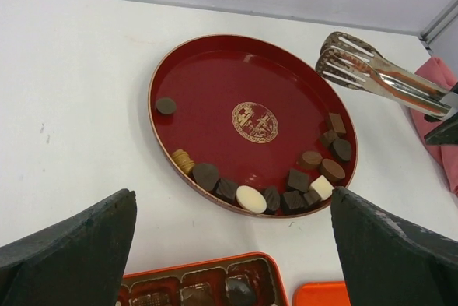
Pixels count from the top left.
Prompt: Give the depth of the chocolate near (205, 173) relative to the camera.
Response: Roughly 38.5 centimetres

Prompt: Give the depth of the orange lid near (322, 303) relative to the camera.
Response: Roughly 37.0 centimetres

Prompt: Give the depth of the gold emblem near (253, 118) relative to the camera.
Response: Roughly 47.7 centimetres

Prompt: Give the depth of the red plate near (232, 79) relative to the camera.
Response: Roughly 50.4 centimetres

Prompt: The gold emblem near (253, 118): how wide?
Response: Roughly 7.0 centimetres

Prompt: In the actual world, the orange lid near (322, 303) is how far from the chocolate near (205, 173)?
Response: Roughly 19.4 centimetres

